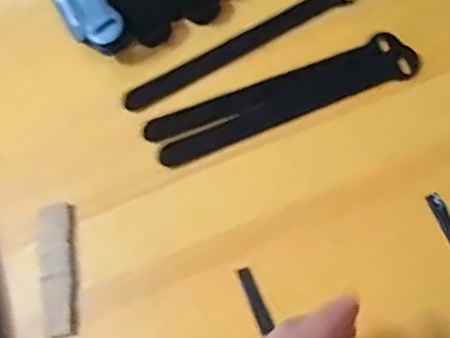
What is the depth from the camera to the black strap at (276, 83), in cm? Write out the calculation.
Edges: (144, 134), (400, 41)
Real size across the view: about 20.1 cm
Size in the image = sqrt((400 - 144)^2 + (134 - 41)^2) = 272 px
Focal length: about 600 px
Distance from the camera = focal length * real size / size in the image = 600 * 20.1 / 272 = 44.3 cm
